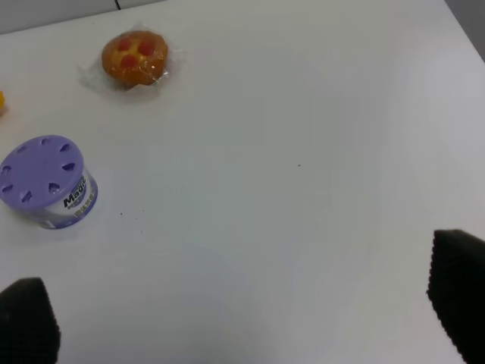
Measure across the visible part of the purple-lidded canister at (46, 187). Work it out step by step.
Physical size: about 8.7 cm
Edges: (24, 142), (66, 226)
Apparent size = sqrt((66 - 24)^2 + (226 - 142)^2) = 94 px
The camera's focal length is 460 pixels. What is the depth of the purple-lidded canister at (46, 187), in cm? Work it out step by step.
Depth = focal length * physical size / apparent size = 460 * 8.7 / 94 = 42.6 cm
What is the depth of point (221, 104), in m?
0.510
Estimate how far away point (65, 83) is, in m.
0.560
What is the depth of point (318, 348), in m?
0.345
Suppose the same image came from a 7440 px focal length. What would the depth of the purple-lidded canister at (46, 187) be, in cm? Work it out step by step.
Depth = focal length * physical size / apparent size = 7440 * 8.7 / 94 = 688.6 cm
